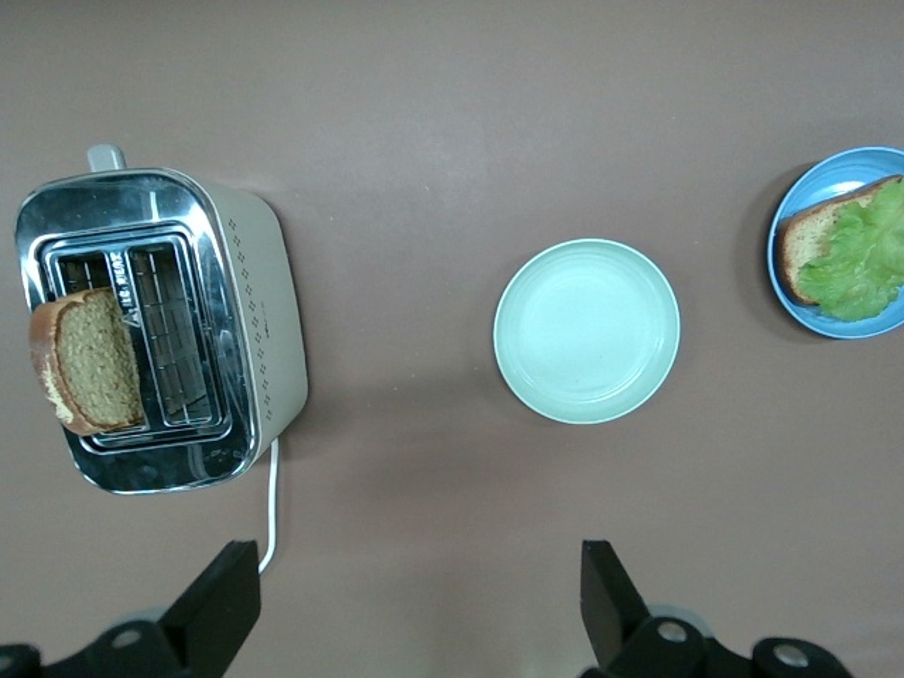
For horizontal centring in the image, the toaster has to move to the right.
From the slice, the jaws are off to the right as seen in the photo.
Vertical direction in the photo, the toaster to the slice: down.
